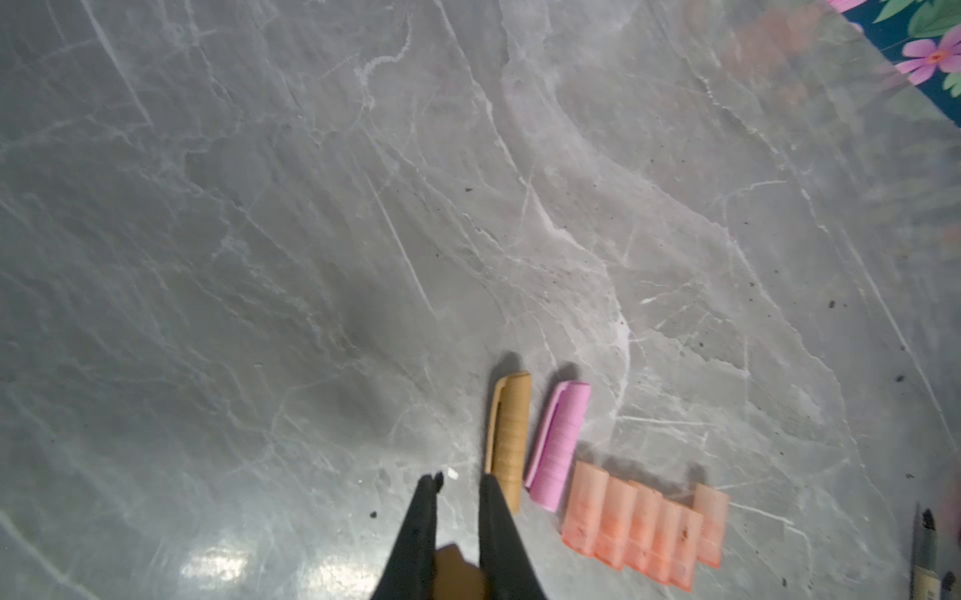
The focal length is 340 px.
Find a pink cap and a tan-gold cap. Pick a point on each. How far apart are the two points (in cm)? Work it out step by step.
Pink cap: at (555, 441), depth ≈ 15.7 cm
Tan-gold cap: at (510, 441), depth ≈ 15.0 cm
Difference across the image ≈ 2.2 cm
Depth difference = 15.7 - 15.0 = 0.7 cm
Total distance = √(difference across the image² + depth difference²) = √(2.2² + 0.7²) = 2.3 cm
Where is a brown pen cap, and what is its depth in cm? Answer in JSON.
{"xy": [458, 566], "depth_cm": 7.2}
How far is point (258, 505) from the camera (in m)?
0.126
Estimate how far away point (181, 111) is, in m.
0.129
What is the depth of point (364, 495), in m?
0.138
